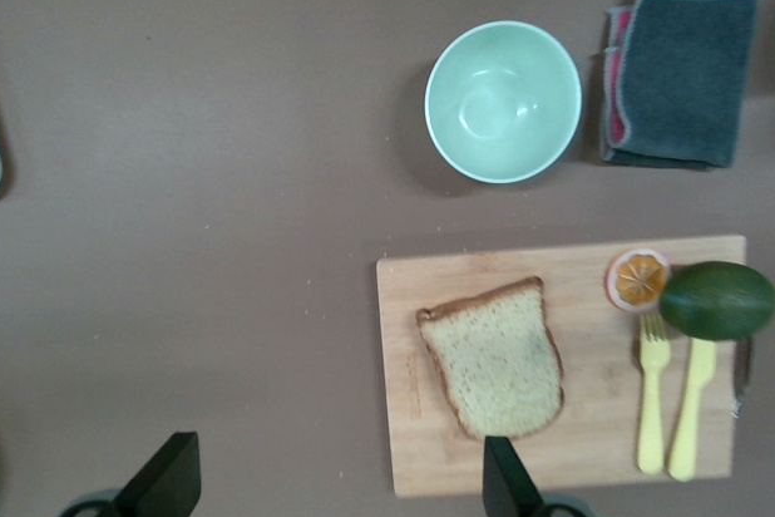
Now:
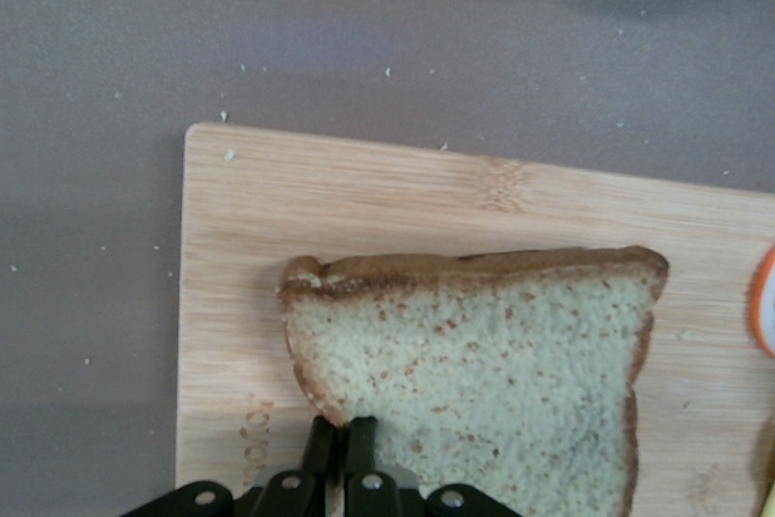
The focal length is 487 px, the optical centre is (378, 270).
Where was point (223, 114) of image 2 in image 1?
[385, 254]
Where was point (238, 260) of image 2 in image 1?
[398, 303]
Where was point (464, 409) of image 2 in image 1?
[489, 347]
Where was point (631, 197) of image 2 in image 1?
[540, 257]
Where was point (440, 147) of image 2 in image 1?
[463, 252]
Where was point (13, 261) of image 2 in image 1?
[323, 314]
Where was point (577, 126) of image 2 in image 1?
[516, 232]
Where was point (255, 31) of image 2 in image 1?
[392, 226]
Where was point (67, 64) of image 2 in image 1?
[335, 248]
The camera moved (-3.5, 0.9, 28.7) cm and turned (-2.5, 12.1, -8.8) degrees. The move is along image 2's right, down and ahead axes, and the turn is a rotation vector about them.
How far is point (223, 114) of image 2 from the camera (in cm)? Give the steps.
Match in image 1: (385, 254)
Lens distortion: small
With the camera's turn undone = (385, 254) rotated by (2.5, -12.1, 8.8) degrees = (285, 225)
Disparity in y = 225 − 114 = 111 px
Pixels from centre = 225 − 270 = -45 px
Depth = (focal length × move down − pixels from centre × move ahead) / disparity = (487 × 0.9 − (-45) × 28.7) / 111 = (438.3 − (-1291.5)) / 111 = 1729.8 / 111 = 15.6 cm
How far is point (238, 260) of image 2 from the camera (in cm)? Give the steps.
Match in image 1: (398, 303)
Lens distortion: small
With the camera's turn undone = (398, 303) rotated by (2.5, -12.1, 8.8) degrees = (291, 277)
Disparity in x = 291 − 238 = 53 px
Pixels from centre = 291 − 378 = -87 px
Depth = (focal length × move right − pixels from centre × move ahead) / disparity = (487 × (-3.5) − (-87) × 28.7) / 53 = (-1704.5 − (-2496.9)) / 53 = 792.4 / 53 = 15.0 cm
